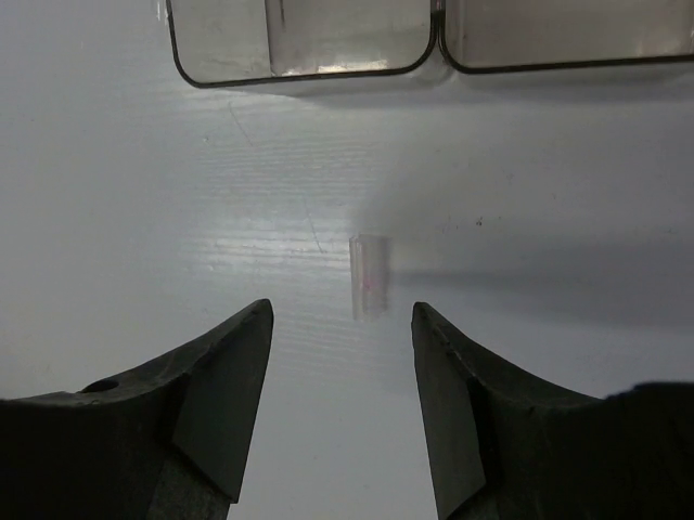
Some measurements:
Q: Checking: how far is the spot at <346, 47> from my camera right now in millimeters?
A: 168 millimetres
Q: how far apart the spot at <620, 335> and the spot at <346, 47>
Answer in millimeters.
A: 161 millimetres
Q: I want to know how far the spot at <487, 67> is from the camera. Answer in millimeters.
A: 156 millimetres
Q: Check the photo: how much farther is the spot at <92, 348> than the spot at <644, 59> in millimeters?
A: 119 millimetres
Q: Find the depth of the spot at <620, 335>. Answer in millimeters.
A: 173 millimetres
Q: Guess how far the spot at <345, 465> is from the lens. Answer in millimeters.
A: 234 millimetres
Q: How far away does the spot at <60, 262> sit from the point where this was shot in millimeters?
A: 246 millimetres
Q: How much is the distance from the spot at <60, 262> to the spot at <345, 465> in millimeters?
A: 201 millimetres
